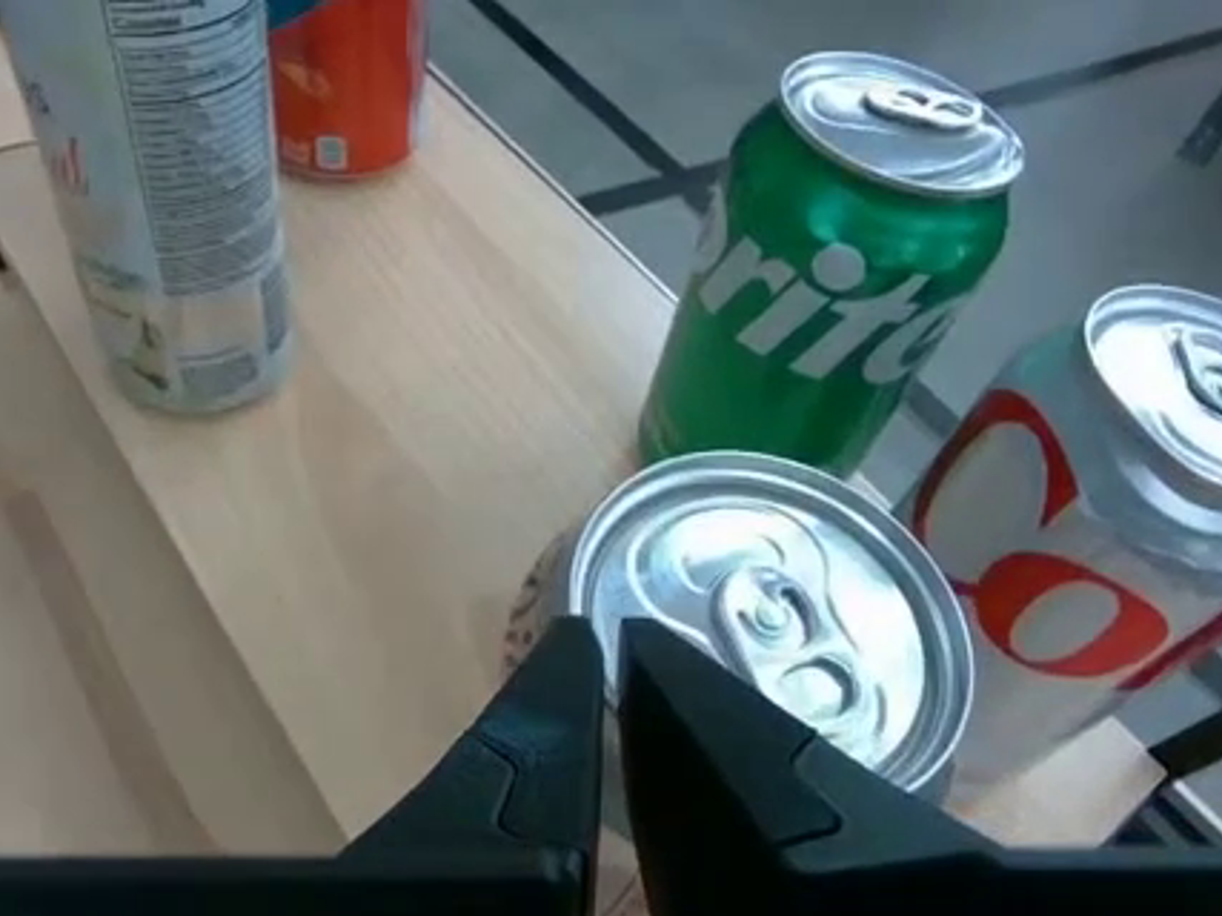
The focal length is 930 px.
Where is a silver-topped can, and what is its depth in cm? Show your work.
Location: (776, 619)
Edge pixels: (572, 550), (974, 664)
Size in the image = √((974 − 572)² + (664 − 550)²) = 418 px
True size ≈ 5.6 cm
Distance = focal length × true size / size in the image = 930 × 5.6 / 418 = 12.5 cm
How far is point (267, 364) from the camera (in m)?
0.281
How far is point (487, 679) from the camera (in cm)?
24.4
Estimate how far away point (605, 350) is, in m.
0.325
